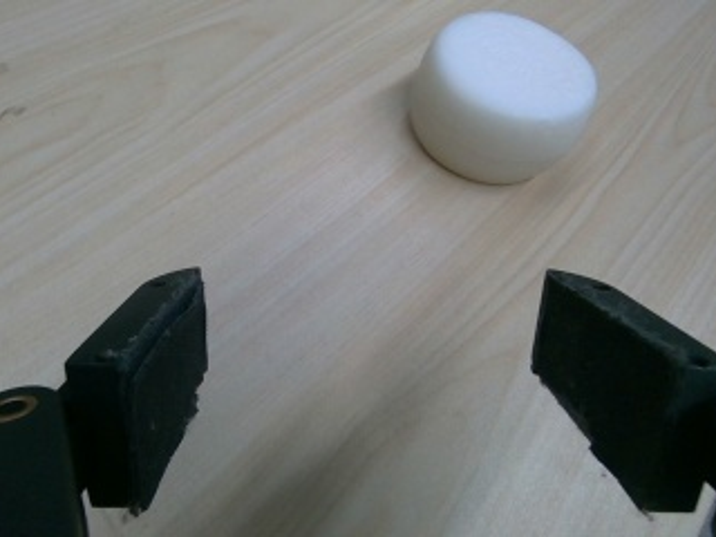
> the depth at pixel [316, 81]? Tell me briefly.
About 0.213 meters.
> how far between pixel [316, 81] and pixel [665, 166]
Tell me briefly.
I get 0.157 meters.
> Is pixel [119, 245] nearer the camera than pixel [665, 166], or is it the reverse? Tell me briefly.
It's pixel [119, 245].
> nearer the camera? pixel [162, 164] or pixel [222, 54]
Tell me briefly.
Pixel [162, 164] sits closer.
